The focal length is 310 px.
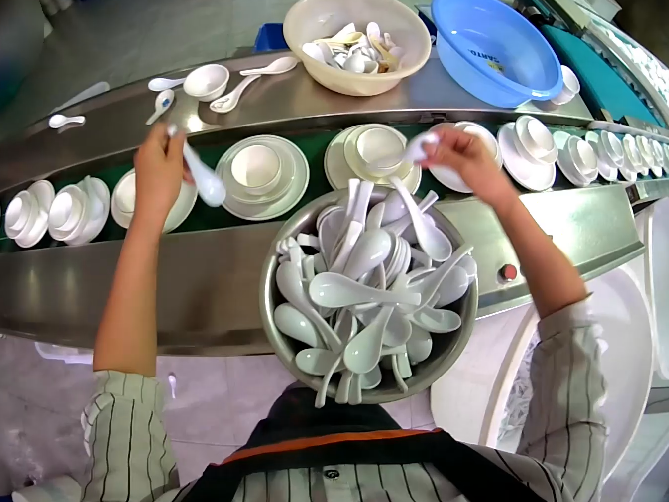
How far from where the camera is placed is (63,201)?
394mm

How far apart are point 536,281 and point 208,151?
576mm

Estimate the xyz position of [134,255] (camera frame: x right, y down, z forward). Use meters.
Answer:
(-0.200, 0.009, 0.263)

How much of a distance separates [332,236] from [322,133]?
272mm

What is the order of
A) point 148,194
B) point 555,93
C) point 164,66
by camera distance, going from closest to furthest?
1. point 148,194
2. point 555,93
3. point 164,66

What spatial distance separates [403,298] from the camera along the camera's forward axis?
1.050 feet

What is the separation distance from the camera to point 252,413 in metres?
1.121

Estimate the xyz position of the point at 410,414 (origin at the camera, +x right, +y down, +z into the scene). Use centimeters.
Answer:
(35.8, 73.5, 121.2)

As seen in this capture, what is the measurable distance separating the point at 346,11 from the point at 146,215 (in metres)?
0.573

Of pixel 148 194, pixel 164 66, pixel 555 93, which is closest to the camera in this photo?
pixel 148 194

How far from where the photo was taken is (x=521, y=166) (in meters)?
0.531

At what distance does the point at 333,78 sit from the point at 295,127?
0.125 metres

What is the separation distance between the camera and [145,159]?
10.71 inches

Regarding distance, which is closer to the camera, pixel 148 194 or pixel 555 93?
pixel 148 194

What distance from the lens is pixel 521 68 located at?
54.9cm

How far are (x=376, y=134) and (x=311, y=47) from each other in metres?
0.237

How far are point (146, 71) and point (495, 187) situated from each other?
7.012 feet

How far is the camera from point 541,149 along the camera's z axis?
19.11 inches

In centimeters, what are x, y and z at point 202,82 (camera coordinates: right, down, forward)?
(-24.6, -32.0, 48.1)

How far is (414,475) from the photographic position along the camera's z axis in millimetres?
214

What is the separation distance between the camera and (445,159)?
1.102ft
